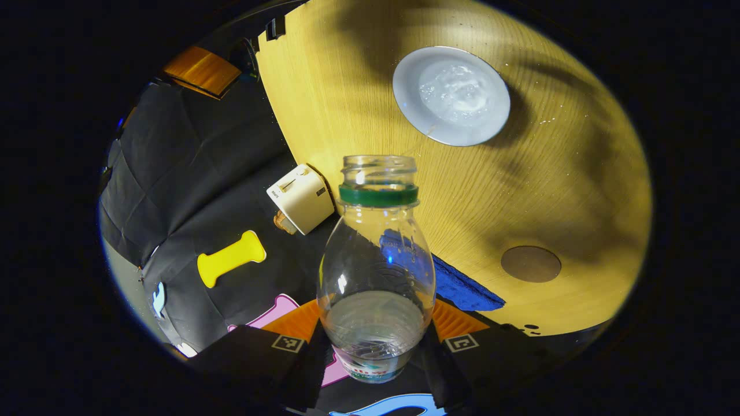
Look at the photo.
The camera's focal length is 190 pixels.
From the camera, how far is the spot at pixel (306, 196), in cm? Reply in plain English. The range from the camera to the spot at pixel (306, 196) is 45.3 cm.
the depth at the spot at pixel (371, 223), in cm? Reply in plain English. Relative to the camera, the spot at pixel (371, 223) sits at a depth of 8.1 cm.
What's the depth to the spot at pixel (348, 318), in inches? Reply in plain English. The camera sees the spot at pixel (348, 318) at a depth of 2.9 in.
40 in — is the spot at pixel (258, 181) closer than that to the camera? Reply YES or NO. YES
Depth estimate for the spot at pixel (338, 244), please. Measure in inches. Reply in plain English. The spot at pixel (338, 244) sits 3.3 in from the camera.
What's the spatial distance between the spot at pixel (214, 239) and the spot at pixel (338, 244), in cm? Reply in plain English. The distance of the spot at pixel (214, 239) from the spot at pixel (338, 244) is about 53.6 cm.
